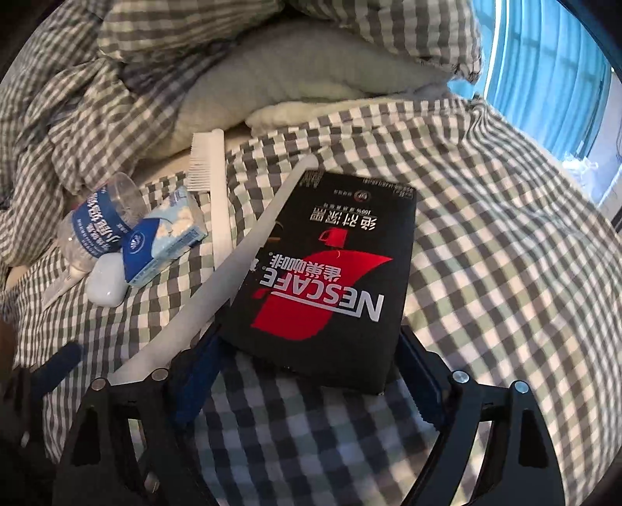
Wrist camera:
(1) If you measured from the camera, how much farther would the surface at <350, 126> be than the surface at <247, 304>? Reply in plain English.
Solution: The surface at <350, 126> sits deeper in the scene than the surface at <247, 304>, by 69 mm.
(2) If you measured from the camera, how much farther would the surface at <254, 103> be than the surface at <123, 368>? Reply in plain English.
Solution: The surface at <254, 103> sits deeper in the scene than the surface at <123, 368>, by 82 mm.
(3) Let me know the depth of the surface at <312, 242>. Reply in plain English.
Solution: In camera coordinates, the surface at <312, 242> has a depth of 120 mm.
